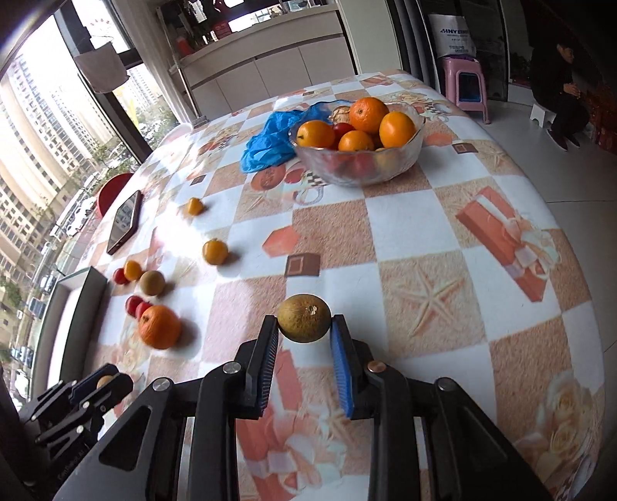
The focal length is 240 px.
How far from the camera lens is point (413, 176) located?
19.7 centimetres

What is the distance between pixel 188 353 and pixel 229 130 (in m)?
0.447

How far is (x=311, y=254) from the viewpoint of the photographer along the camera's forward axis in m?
0.180

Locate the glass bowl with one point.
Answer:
(358, 173)

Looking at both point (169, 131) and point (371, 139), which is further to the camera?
point (169, 131)

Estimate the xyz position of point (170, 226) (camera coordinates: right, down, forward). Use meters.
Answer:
(-0.177, -0.049, 0.277)

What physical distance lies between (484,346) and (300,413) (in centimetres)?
11.6

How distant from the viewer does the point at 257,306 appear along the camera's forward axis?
0.169m

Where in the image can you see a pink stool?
[466, 83]

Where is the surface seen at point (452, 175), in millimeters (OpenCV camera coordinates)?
(137, -81, 180)

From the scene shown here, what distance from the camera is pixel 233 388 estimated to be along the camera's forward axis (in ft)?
0.233

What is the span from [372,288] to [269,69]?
158.6 cm

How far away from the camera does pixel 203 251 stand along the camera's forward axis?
19.3 centimetres

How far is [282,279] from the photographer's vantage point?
175mm

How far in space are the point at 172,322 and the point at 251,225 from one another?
114 mm

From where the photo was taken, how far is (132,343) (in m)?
0.186

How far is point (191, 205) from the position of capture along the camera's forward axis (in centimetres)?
25.7

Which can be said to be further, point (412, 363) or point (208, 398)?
point (412, 363)

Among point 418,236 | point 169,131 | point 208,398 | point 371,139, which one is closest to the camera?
point 208,398
